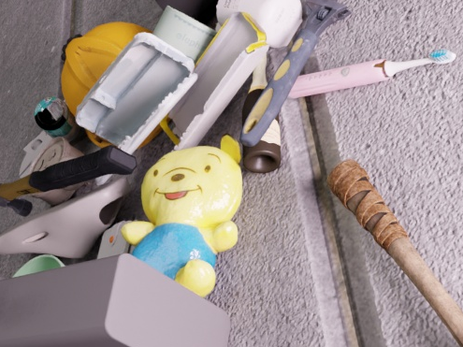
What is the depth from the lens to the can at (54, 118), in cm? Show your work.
Edges: (45, 98), (69, 140)
True span parallel to the image plane ≈ 7.8 cm
Span in pixels = √((69 - 45)² + (140 - 98)²) = 48 px
Focal length ≈ 860 px
Distance from the camera = focal length · true span / span in pixels = 860 · 7.8 / 48 = 139.8 cm
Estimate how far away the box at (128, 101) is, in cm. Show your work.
Edges: (174, 47), (98, 136)
True span parallel to the image plane ≈ 15.5 cm
Span in pixels = √((174 - 98)² + (136 - 47)²) = 117 px
Distance from the camera = focal length · true span / span in pixels = 860 · 15.5 / 117 = 113.9 cm
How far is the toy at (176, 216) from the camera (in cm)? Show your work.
Edges: (229, 135), (160, 272)
True span parallel to the image plane ≈ 18.4 cm
Span in pixels = √((229 - 160)² + (272 - 135)²) = 153 px
Distance from the camera = focal length · true span / span in pixels = 860 · 18.4 / 153 = 103.4 cm
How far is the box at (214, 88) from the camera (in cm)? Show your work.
Edges: (256, 23), (169, 137)
True span parallel to the image plane ≈ 18.6 cm
Span in pixels = √((256 - 169)² + (137 - 23)²) = 143 px
Distance from the camera = focal length · true span / span in pixels = 860 · 18.6 / 143 = 111.9 cm
